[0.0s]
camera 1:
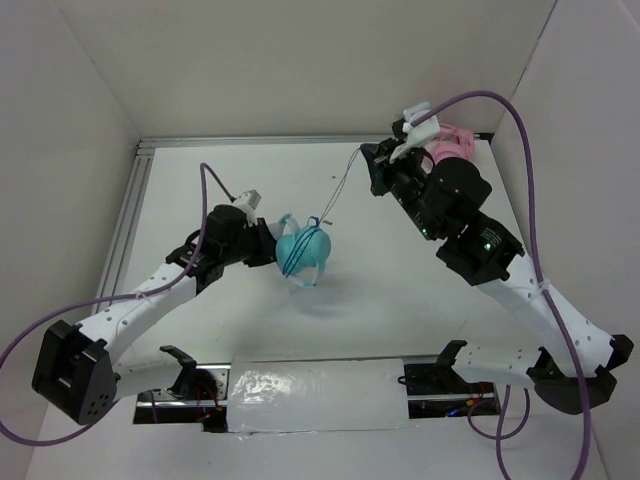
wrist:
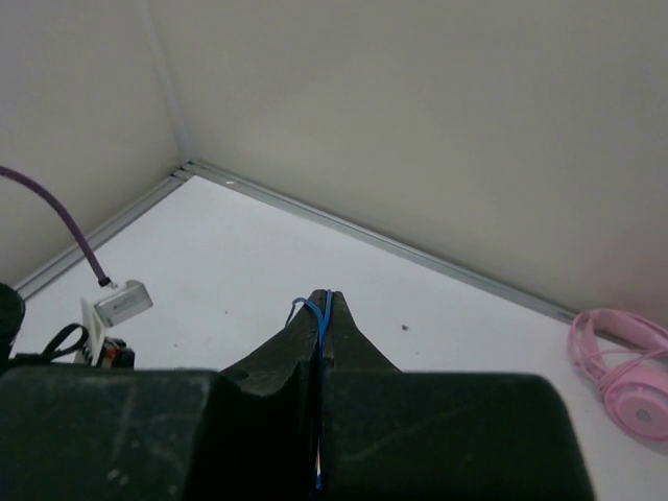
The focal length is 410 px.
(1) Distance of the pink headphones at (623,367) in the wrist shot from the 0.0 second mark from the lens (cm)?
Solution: Roughly 56.5 cm from the viewpoint.
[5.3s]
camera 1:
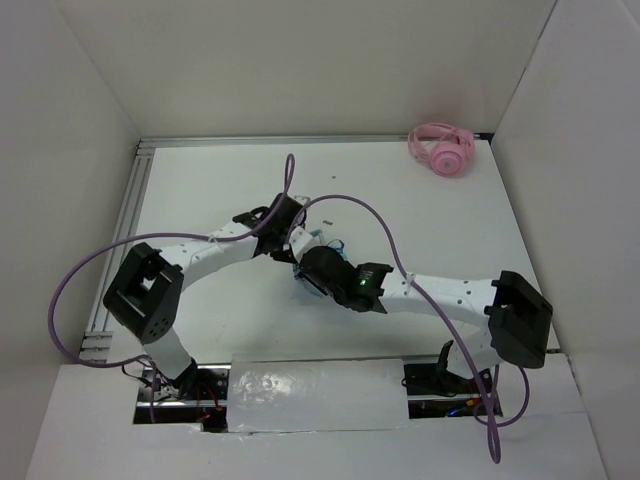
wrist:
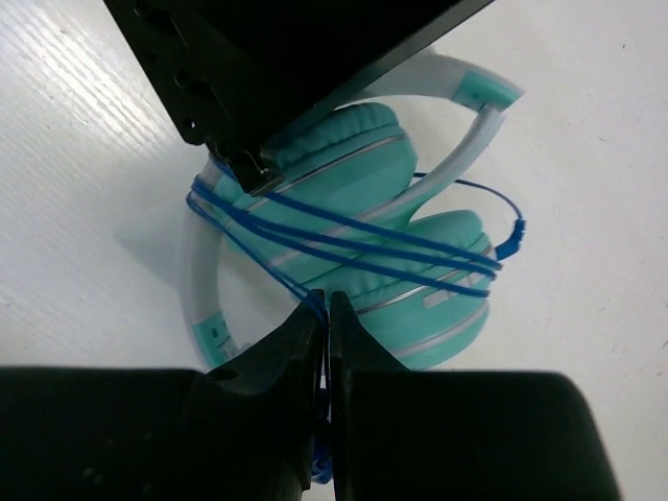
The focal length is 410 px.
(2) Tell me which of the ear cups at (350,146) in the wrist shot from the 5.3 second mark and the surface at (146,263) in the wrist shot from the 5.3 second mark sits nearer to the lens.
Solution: The nearer one is the ear cups at (350,146) in the wrist shot from the 5.3 second mark.
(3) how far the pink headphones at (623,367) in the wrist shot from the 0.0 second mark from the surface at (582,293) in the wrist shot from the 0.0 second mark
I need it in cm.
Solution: Best guess: 16.0 cm.
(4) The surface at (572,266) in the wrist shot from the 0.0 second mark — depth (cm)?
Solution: That's 67.4 cm.
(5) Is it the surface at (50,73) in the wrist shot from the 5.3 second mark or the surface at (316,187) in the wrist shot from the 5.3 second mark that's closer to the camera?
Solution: The surface at (316,187) in the wrist shot from the 5.3 second mark is the nearer one.
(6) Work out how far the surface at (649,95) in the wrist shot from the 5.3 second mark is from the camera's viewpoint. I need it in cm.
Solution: Around 35.2 cm.
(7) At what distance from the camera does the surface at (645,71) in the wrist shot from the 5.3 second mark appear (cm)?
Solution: Close to 35.0 cm.
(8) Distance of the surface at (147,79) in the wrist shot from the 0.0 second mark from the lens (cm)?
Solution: Roughly 82.5 cm.
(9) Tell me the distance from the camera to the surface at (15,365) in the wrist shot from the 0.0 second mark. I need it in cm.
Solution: 30.1 cm, roughly.
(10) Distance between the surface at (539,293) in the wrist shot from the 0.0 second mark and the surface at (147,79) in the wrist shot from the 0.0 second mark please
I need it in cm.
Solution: approx 87.1 cm
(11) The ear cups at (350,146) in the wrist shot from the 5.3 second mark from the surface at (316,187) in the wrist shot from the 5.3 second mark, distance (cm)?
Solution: About 1.9 cm.
